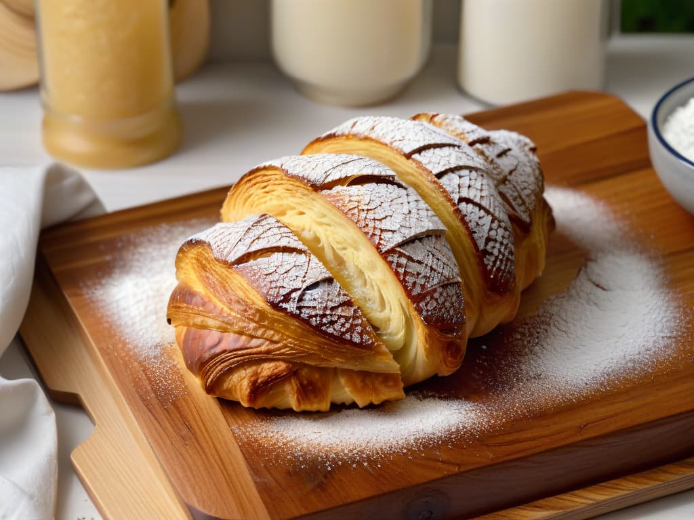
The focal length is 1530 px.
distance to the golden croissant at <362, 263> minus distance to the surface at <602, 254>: -9.1 cm
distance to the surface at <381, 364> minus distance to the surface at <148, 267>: -9.1 cm
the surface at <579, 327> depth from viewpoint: 63.4 cm
